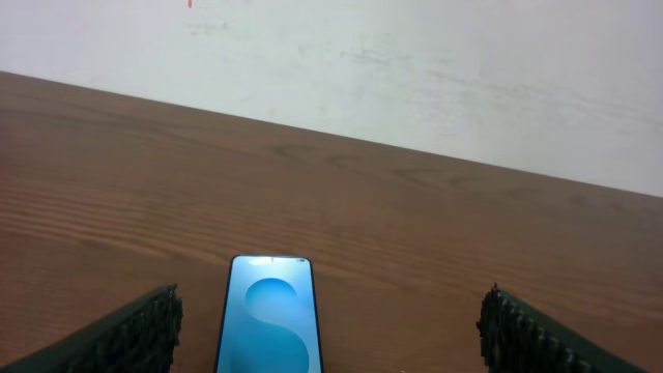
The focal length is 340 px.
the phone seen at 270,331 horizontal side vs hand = Left
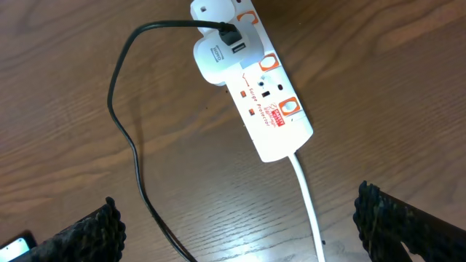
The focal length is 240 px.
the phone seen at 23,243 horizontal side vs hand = Left
